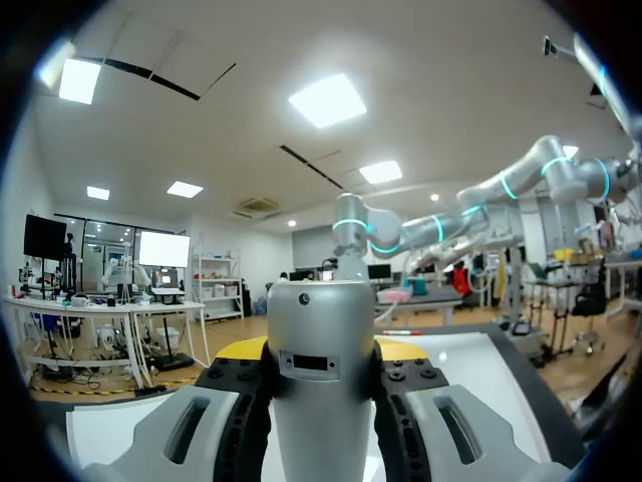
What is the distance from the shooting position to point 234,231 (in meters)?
5.282

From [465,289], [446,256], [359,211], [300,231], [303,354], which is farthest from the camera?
[300,231]

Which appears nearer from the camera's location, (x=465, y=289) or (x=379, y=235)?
(x=379, y=235)

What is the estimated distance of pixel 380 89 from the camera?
5.262ft

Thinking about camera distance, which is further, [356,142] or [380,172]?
[380,172]

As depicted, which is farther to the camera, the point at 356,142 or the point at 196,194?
the point at 196,194

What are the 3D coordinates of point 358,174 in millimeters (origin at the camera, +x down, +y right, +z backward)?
(-1255, 554, -3431)

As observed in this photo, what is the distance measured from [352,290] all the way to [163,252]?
8.128 feet

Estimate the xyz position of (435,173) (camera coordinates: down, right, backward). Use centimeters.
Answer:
(-134.1, 196.5, -327.4)

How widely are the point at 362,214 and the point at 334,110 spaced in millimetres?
1766

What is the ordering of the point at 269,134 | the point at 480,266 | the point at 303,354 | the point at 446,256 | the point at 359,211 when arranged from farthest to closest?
the point at 480,266 > the point at 269,134 > the point at 446,256 > the point at 359,211 > the point at 303,354

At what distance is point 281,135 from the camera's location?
2.283m

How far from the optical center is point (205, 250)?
457.4cm

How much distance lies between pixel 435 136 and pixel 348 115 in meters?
1.273

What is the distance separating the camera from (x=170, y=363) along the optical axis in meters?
1.586

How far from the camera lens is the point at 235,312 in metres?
4.700

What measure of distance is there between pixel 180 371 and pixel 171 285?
37.58 inches

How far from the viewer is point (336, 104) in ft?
5.690

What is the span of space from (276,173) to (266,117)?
4.218 feet

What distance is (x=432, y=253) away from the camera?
62.23 inches

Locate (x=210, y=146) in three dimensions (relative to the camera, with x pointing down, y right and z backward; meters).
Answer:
(-1.322, -1.498, -2.227)

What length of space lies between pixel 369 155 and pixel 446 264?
201.9 cm

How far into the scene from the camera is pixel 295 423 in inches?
2.81
